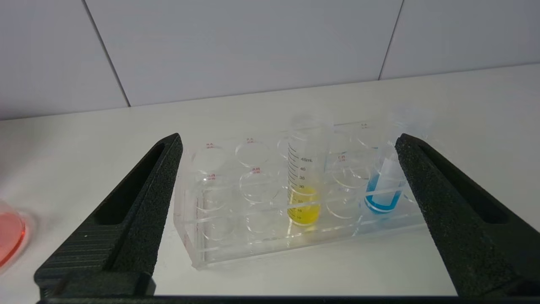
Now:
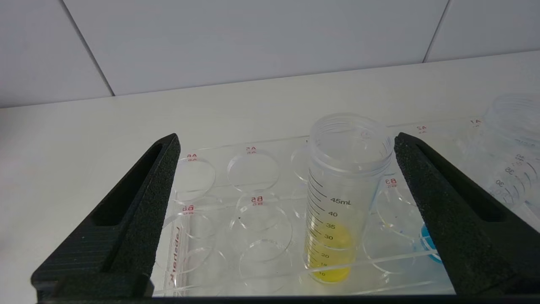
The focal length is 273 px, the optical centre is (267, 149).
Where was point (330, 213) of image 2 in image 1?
[301, 168]
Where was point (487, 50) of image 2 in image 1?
[423, 71]
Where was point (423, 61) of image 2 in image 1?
[378, 78]
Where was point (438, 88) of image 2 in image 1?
[386, 99]
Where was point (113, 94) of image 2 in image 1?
[129, 105]
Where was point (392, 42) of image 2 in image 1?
[351, 64]
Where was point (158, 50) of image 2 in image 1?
[168, 70]
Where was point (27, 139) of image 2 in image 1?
[59, 142]
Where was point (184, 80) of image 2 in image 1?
[187, 94]
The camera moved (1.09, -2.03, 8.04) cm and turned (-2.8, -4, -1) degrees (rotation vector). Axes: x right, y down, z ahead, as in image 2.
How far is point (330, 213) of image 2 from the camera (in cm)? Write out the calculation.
Same point in image 1: (301, 168)
Lens distortion: small
Without the rotation = (301, 168) rotated by (2.8, 4, 1) degrees = (320, 156)
Disparity in y = 156 - 213 = -57 px
Pixels from centre = 156 - 149 = 7 px
Depth = (focal length * move down - pixels from centre * move ahead) / disparity = (273 * (-2.03) - 7 * 8.04) / (-57) = (-554.19 - 56.28) / (-57) = -610.47 / (-57) = 10.7 cm
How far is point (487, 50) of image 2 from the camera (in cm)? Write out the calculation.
Same point in image 1: (423, 71)
Lens distortion: small
Without the rotation = (423, 71) rotated by (2.8, 4, 1) degrees = (454, 56)
Disparity in x = 454 - 487 = -33 px
Pixels from centre = 454 - 267 = 187 px
Depth = (focal length * move right - pixels from centre * move ahead) / disparity = (273 * 1.09 - 187 * 8.04) / (-33) = (297.57 - 1503.48) / (-33) = -1205.91 / (-33) = 36.5 cm
